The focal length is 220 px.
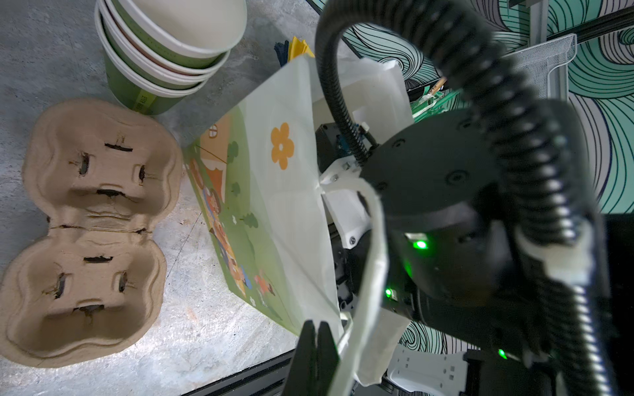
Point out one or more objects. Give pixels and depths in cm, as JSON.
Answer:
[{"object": "empty pulp carrier", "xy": [92, 223], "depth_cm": 19.8}]

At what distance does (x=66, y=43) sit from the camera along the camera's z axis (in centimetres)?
23.7

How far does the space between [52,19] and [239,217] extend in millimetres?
284

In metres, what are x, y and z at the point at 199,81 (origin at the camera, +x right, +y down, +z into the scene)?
(-0.109, -0.110, 0.214)

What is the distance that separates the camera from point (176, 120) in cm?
30.9

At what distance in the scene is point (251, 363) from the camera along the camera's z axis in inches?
14.74

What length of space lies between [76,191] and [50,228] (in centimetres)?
4.5

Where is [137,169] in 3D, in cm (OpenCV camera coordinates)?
(-19.6, -3.6, 24.9)

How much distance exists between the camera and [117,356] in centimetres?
25.5

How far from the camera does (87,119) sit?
0.661ft

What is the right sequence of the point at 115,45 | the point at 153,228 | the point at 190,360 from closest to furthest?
the point at 115,45 → the point at 153,228 → the point at 190,360

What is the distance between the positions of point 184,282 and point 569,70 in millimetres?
972

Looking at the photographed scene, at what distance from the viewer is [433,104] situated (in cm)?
45.2

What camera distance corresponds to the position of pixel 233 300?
0.358 meters

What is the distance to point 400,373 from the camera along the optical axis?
1.259 ft

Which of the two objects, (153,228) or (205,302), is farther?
(205,302)

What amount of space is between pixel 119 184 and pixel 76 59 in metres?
0.136

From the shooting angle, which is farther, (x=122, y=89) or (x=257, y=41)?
(x=257, y=41)
